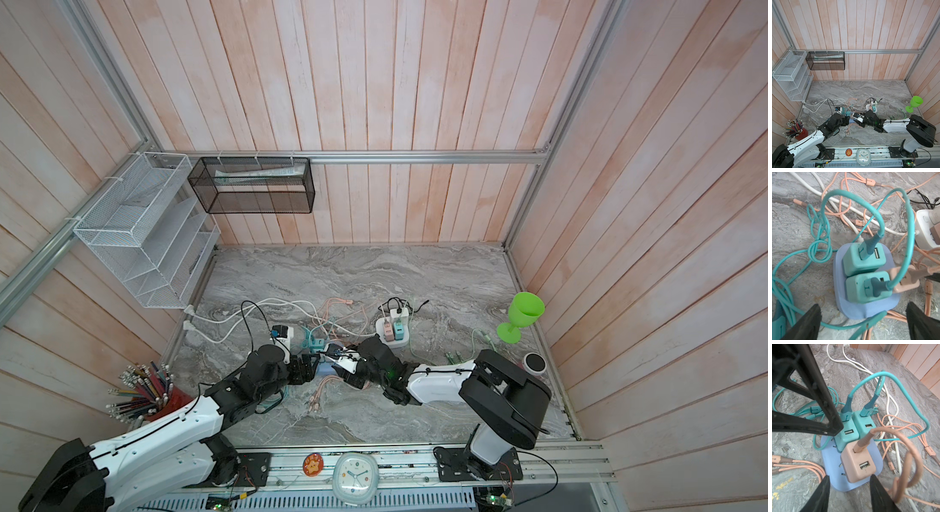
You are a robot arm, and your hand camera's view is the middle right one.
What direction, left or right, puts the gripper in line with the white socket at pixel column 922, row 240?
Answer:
right
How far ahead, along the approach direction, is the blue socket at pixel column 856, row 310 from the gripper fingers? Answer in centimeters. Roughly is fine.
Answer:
approximately 3 cm
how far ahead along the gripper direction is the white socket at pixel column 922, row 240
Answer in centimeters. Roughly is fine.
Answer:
approximately 17 cm
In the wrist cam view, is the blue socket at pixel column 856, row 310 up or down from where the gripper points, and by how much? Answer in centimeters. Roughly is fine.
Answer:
down by 5 cm
